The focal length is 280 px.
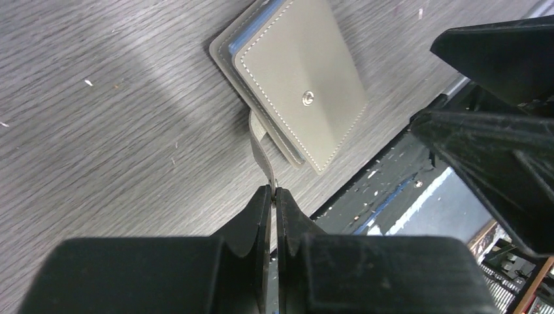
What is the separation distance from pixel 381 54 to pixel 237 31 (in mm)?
136

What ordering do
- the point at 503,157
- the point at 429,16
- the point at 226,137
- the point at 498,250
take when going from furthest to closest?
the point at 498,250, the point at 429,16, the point at 226,137, the point at 503,157

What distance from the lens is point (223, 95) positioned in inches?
6.35

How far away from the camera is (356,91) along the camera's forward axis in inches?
7.97

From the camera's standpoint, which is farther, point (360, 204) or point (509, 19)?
point (509, 19)

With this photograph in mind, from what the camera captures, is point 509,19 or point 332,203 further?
point 509,19

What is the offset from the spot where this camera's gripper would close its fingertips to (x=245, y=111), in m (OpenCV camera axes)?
(-0.016, -0.047, 0.023)

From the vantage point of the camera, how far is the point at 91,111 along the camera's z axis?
12.7 cm

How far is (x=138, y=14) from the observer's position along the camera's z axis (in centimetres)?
12.5

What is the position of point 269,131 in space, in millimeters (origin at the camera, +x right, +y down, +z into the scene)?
(-5, -17, 178)

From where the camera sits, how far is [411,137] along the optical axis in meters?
0.299

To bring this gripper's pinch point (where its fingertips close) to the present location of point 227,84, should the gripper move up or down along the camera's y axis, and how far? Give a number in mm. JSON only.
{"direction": "up", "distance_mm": 60}

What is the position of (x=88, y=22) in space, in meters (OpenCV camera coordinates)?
(-0.078, -0.056, 0.116)

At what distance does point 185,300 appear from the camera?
0.032m

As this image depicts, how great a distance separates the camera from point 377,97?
0.244m

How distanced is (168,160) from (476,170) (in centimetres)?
15.0

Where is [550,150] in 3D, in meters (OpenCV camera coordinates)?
(0.094, -0.003, 0.096)

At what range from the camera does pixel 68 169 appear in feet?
0.424

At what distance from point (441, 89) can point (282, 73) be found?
23.3 centimetres

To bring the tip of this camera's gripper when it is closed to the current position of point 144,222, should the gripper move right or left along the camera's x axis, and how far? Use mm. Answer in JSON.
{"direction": "left", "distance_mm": 72}

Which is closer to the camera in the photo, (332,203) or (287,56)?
(287,56)

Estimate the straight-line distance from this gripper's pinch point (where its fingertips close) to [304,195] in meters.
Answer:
0.087

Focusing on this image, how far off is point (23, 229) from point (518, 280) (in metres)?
4.039

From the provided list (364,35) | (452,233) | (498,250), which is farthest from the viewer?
(498,250)

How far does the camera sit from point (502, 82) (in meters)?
0.143

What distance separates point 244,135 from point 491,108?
0.309 m

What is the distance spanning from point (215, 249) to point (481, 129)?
112 millimetres
